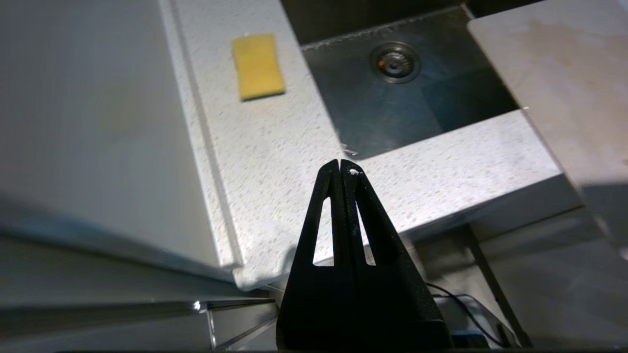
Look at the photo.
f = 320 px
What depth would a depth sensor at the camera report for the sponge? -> 17.0 inches
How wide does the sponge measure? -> 2.2 inches
